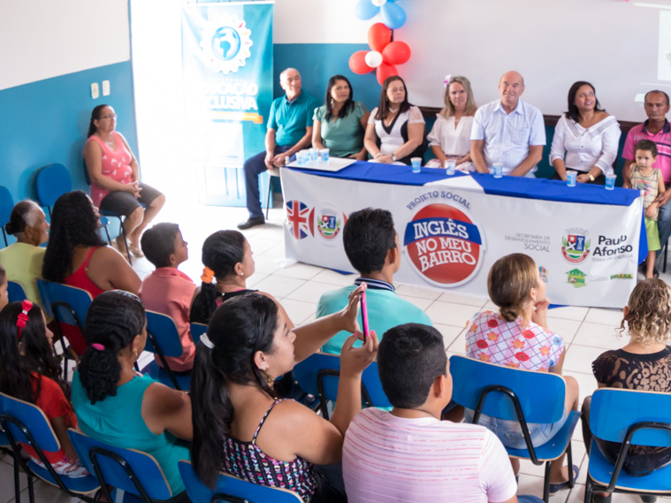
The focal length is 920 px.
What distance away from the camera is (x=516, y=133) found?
7382 mm

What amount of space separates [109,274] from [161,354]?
698 millimetres

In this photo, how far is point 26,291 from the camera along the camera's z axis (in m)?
5.55

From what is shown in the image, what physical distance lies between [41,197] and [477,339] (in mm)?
5148

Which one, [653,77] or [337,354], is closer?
[337,354]

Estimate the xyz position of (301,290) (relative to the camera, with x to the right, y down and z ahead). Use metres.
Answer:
(-0.20, 0.29, 7.03)

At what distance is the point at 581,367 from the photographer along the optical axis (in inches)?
217

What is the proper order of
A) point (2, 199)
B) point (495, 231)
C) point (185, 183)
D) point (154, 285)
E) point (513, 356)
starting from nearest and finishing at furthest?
point (513, 356) → point (154, 285) → point (495, 231) → point (2, 199) → point (185, 183)

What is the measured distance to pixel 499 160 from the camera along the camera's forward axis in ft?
24.2

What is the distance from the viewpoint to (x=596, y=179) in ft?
22.9

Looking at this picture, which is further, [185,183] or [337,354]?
[185,183]

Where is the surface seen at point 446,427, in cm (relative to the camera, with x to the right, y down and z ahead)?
(34, 53, 276)

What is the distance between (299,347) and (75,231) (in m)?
1.76

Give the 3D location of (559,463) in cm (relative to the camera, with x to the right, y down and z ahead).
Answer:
(103, 98, 414)

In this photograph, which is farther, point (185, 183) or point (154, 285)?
point (185, 183)

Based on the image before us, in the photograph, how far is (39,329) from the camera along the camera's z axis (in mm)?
3908

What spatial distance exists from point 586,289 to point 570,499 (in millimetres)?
2396

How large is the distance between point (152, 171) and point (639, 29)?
203 inches

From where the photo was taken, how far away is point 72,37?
27.2 feet

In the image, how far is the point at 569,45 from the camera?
7.90 metres

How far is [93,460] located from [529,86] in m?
5.75

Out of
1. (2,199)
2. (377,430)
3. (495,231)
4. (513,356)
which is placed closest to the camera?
(377,430)

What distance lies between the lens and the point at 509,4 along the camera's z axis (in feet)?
26.5
